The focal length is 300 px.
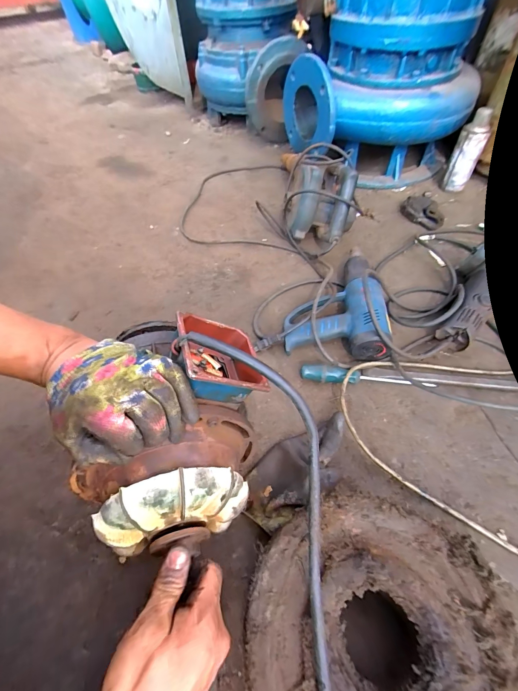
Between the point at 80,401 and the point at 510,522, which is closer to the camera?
the point at 80,401

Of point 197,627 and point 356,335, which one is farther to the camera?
point 356,335

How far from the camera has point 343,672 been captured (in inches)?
10.71

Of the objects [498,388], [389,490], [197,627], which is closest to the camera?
[197,627]

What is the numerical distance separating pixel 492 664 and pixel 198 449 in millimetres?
328

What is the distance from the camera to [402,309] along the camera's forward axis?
0.607 m

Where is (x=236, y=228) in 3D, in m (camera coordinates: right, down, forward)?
(-0.059, -0.302, 0.784)

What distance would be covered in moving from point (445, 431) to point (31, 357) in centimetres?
54.1

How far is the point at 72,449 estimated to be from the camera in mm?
260

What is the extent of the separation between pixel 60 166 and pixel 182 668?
55.06 inches

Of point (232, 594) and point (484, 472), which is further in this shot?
point (484, 472)

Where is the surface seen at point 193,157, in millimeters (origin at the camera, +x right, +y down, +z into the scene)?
(-224, -643, 1036)

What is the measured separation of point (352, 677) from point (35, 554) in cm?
40.9

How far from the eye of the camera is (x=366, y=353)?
529 mm

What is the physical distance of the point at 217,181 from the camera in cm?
93.7

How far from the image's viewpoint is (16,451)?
49.1 centimetres

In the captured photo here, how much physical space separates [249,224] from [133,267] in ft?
1.029

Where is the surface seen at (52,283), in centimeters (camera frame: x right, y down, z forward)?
(-50.2, -15.2, 73.6)

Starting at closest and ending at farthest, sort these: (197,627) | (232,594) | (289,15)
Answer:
1. (197,627)
2. (232,594)
3. (289,15)

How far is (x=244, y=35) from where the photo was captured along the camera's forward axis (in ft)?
2.964

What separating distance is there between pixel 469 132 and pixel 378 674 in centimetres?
101.1

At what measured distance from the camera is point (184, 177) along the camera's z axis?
0.954 metres

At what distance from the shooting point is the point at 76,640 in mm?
354
